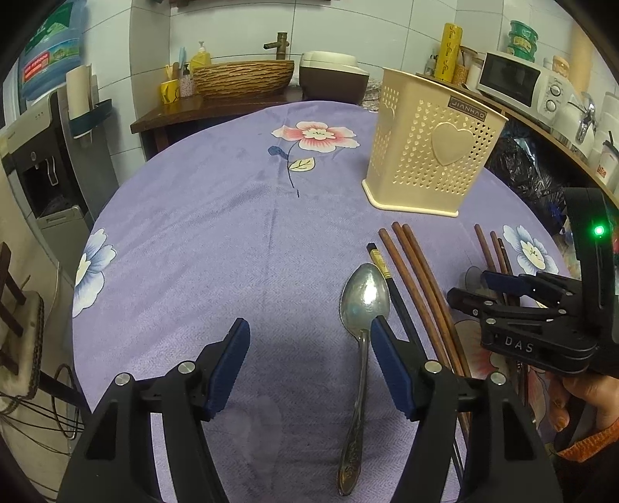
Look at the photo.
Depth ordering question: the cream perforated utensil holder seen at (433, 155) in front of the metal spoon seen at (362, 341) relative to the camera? No.
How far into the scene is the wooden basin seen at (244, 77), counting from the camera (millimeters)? 561 millimeters.
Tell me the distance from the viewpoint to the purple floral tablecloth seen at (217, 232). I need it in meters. 0.207 meters.
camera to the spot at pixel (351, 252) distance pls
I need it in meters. 0.207 meters.
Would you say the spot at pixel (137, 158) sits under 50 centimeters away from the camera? No.
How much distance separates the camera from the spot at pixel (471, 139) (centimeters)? 18.2 centimeters.
